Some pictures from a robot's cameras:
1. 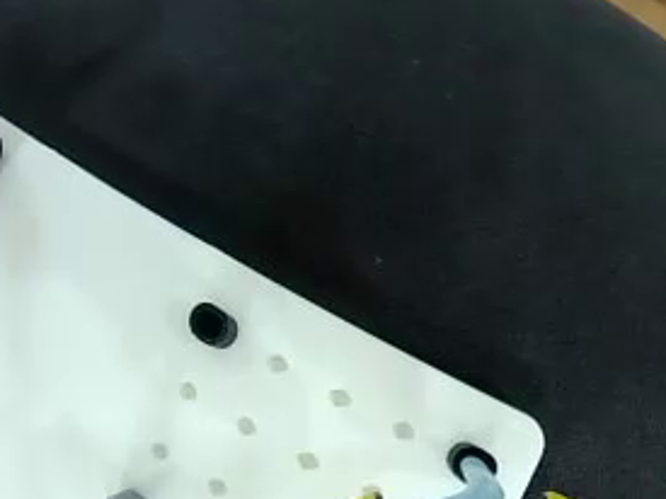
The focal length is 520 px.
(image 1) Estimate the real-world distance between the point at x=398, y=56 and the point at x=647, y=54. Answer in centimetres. 11 cm
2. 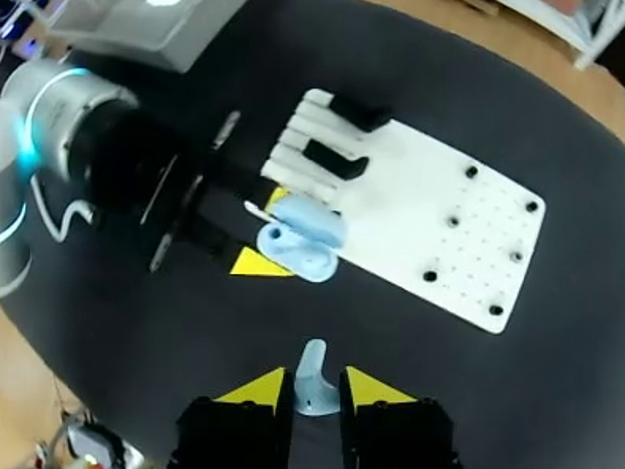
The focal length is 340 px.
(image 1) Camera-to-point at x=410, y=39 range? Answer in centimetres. 18 cm
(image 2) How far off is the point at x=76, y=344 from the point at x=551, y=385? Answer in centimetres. 59 cm
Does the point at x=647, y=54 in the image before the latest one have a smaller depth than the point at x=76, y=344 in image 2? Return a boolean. True
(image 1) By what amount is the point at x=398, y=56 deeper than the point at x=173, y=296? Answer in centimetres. 3 cm
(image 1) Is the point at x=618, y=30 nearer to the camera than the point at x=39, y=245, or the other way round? The point at x=39, y=245
